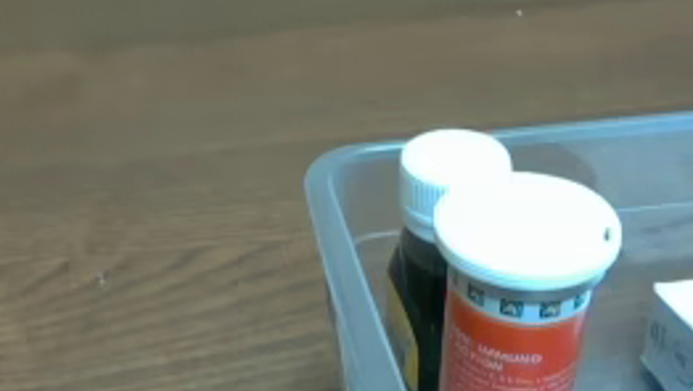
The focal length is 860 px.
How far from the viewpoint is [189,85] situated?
538 millimetres

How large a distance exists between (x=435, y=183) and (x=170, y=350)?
6.02 inches

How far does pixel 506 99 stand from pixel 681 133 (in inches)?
9.15

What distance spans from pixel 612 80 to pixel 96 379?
14.21 inches

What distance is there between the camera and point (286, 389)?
327mm

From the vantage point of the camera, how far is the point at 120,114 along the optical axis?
0.51 m

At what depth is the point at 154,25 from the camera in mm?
590

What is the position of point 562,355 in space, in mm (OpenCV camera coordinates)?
(40, 31, 181)

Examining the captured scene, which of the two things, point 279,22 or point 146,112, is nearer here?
point 146,112

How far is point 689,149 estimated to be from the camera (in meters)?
0.30

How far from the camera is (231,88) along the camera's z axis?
0.54m

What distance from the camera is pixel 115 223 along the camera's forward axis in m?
0.41

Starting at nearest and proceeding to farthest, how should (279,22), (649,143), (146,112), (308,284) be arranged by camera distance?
1. (649,143)
2. (308,284)
3. (146,112)
4. (279,22)

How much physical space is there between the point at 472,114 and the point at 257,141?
123 mm

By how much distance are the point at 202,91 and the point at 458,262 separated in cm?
38.7

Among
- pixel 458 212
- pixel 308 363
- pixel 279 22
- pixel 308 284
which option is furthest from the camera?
pixel 279 22

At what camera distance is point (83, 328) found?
34.8 cm

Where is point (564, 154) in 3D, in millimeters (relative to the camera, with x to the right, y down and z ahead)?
(67, -13, 294)

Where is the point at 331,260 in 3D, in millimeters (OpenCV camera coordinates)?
(-5, 18, 242)

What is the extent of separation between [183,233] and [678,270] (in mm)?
204

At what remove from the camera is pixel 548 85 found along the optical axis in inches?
21.27

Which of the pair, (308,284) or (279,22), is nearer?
(308,284)
